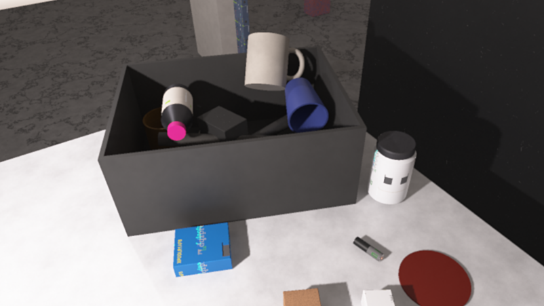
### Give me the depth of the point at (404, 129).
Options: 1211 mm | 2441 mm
1211 mm

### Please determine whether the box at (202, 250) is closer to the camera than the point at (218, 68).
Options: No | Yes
Yes

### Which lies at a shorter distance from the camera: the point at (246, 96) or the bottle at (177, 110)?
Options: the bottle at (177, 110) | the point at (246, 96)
the bottle at (177, 110)

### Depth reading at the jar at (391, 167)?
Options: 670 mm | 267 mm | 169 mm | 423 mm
670 mm

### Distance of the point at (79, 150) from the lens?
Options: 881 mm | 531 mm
881 mm

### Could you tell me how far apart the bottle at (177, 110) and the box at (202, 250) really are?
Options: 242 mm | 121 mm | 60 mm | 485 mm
242 mm

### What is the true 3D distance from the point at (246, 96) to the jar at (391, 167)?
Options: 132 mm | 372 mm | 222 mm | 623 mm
372 mm

